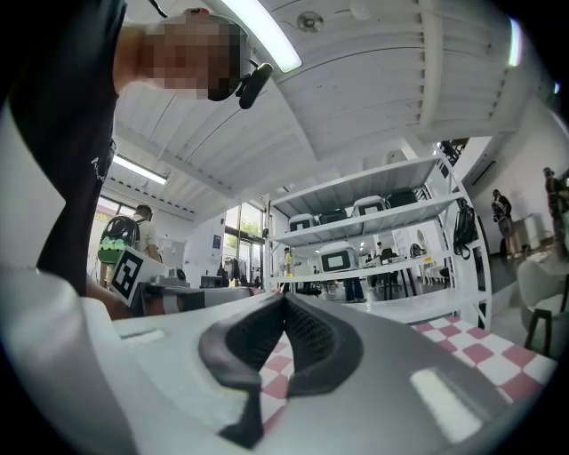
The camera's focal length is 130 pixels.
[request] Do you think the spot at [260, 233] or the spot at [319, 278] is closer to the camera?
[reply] The spot at [319, 278]
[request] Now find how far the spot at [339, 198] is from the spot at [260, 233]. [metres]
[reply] 6.30 m
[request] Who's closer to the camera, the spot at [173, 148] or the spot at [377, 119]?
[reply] The spot at [377, 119]
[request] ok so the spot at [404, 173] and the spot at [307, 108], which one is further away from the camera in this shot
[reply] The spot at [307, 108]
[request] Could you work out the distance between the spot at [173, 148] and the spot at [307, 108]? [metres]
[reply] 2.42 m
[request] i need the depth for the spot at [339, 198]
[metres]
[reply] 1.69 m
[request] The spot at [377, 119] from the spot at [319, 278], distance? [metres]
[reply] 2.58 m
